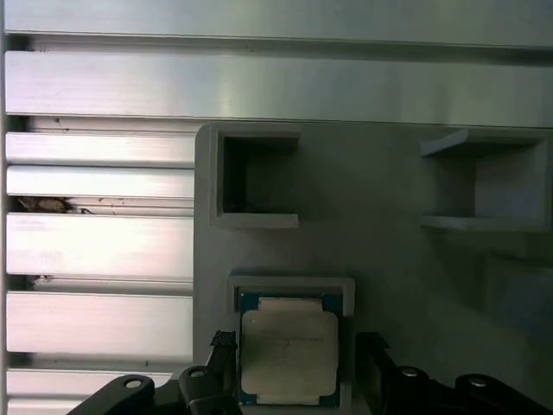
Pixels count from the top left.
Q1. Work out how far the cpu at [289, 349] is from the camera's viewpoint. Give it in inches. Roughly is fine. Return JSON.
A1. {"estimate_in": 6}

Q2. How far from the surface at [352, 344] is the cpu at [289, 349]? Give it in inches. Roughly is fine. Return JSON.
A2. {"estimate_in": 1}

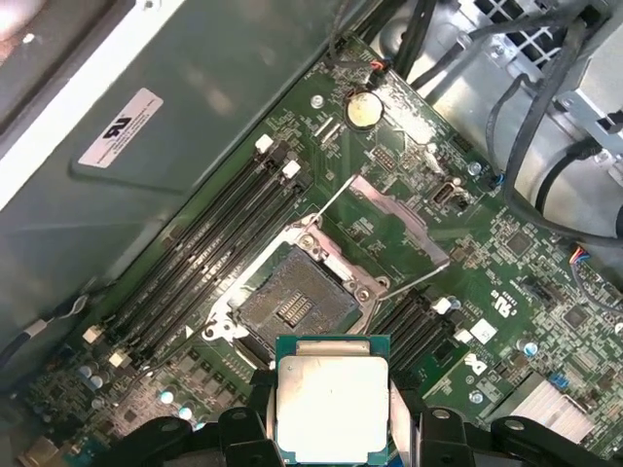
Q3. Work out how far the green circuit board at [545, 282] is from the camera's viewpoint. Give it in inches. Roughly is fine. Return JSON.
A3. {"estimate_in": 9}

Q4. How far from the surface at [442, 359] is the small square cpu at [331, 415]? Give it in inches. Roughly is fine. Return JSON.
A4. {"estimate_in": 4}

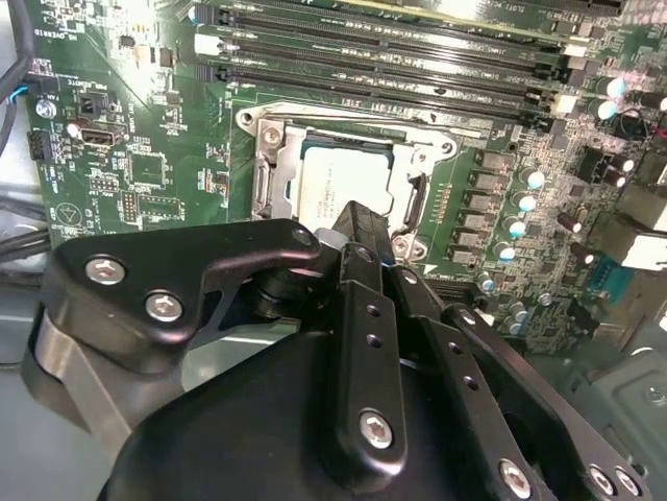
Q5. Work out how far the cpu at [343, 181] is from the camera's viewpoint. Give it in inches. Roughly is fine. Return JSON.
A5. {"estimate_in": 8}

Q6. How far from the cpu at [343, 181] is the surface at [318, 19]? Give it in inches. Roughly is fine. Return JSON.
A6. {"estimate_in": 3}

